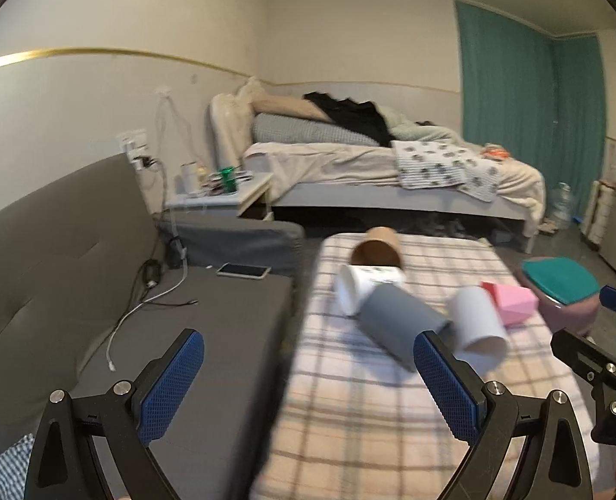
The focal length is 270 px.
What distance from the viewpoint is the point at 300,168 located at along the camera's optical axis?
1465mm

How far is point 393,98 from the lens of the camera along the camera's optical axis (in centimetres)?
244.7

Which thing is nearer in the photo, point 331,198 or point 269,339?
point 269,339

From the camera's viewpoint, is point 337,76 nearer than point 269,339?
No

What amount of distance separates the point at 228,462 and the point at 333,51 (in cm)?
321.8

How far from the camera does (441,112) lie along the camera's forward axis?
2.419m

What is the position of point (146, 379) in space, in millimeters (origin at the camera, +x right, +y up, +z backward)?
(-53, -42, -67)

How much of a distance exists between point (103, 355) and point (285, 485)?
0.615 metres

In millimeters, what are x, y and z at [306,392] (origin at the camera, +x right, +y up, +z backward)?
(-2, -153, -255)

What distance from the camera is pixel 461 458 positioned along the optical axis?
0.528 feet

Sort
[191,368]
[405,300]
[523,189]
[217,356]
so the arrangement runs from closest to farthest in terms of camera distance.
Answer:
1. [191,368]
2. [405,300]
3. [217,356]
4. [523,189]

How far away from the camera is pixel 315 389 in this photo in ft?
0.847

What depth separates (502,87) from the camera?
2082mm

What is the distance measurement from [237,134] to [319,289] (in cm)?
139.0

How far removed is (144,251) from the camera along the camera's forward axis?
0.753 metres

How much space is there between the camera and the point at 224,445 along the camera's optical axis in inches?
14.01

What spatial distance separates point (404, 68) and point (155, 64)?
2.533 meters

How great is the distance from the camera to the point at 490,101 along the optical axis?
2217 mm

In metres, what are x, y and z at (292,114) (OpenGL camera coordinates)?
(-0.102, 0.912, -1.620)

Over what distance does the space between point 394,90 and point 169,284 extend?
2832 millimetres

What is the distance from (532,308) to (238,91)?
204.4 centimetres

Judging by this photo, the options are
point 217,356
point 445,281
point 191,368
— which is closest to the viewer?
point 191,368

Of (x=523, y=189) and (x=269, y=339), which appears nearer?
(x=269, y=339)
